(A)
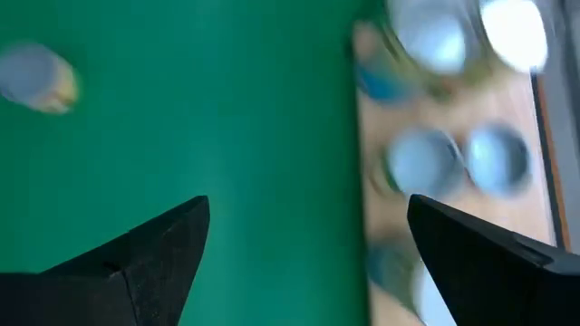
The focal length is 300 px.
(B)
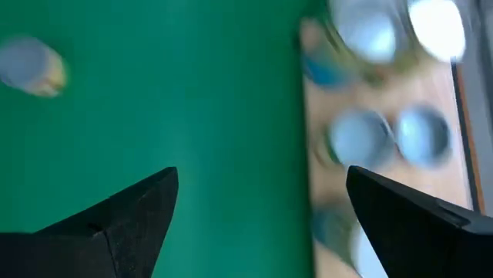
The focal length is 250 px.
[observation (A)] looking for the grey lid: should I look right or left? left
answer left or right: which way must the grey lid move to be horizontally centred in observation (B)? right
